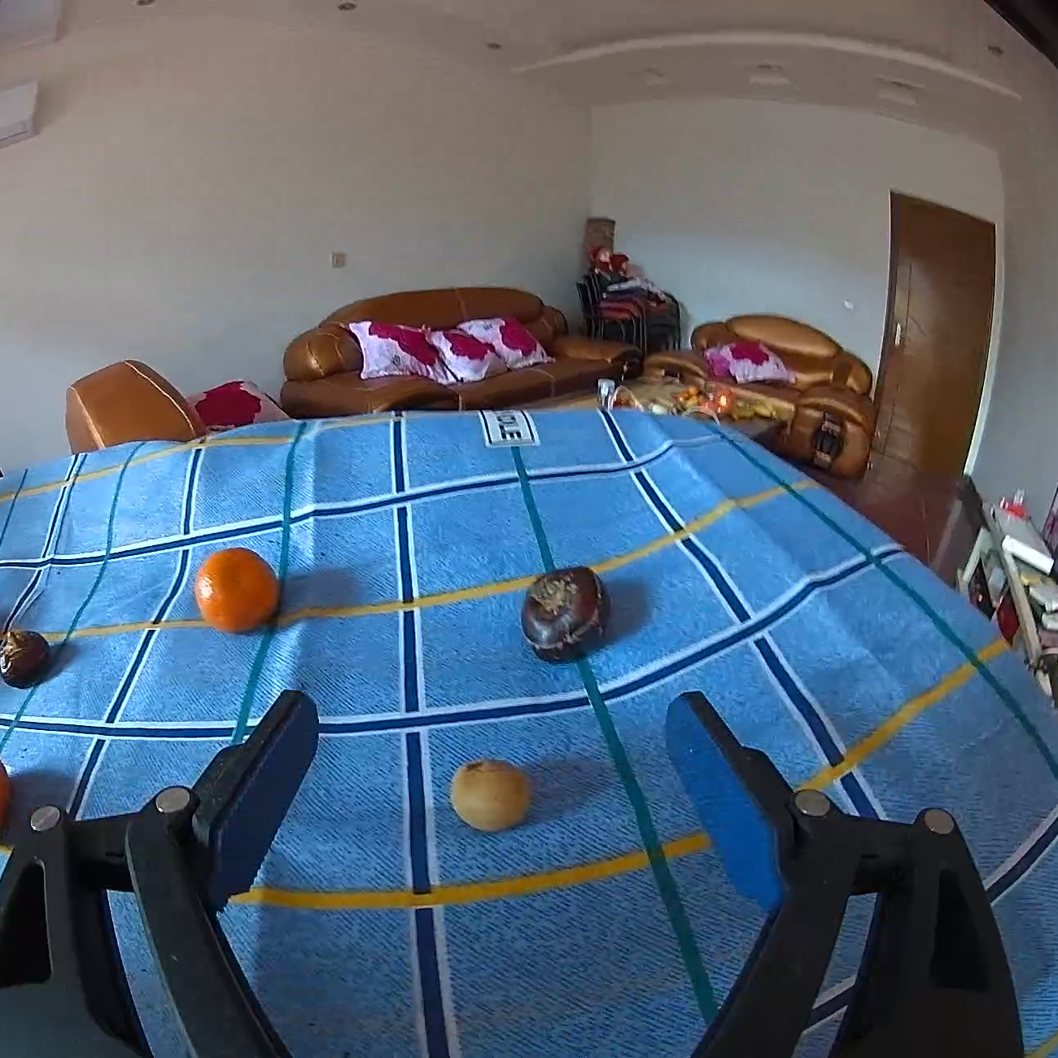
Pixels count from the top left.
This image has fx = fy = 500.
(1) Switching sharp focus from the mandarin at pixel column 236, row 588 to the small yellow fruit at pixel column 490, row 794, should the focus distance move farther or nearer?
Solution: nearer
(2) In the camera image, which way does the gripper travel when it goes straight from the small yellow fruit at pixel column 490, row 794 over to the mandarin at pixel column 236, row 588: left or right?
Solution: left
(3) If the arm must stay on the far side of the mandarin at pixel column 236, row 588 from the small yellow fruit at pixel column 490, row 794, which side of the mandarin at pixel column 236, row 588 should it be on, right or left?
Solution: left
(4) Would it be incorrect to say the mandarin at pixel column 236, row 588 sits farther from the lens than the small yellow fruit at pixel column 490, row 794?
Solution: no
